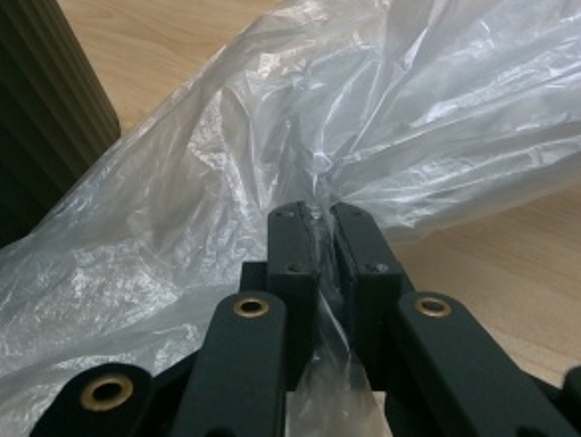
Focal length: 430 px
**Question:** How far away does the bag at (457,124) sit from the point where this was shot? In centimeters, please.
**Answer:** It's roughly 13.0 centimeters from the lens.

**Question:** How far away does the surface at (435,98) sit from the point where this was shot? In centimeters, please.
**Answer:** It's roughly 14.2 centimeters from the lens.

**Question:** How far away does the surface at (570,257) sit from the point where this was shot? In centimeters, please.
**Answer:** It's roughly 14.3 centimeters from the lens.

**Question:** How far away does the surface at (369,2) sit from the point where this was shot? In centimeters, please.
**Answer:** It's roughly 17.7 centimeters from the lens.

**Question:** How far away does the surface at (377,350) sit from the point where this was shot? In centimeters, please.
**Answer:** It's roughly 8.4 centimeters from the lens.

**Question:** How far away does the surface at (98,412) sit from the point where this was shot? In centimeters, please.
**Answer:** It's roughly 5.4 centimeters from the lens.

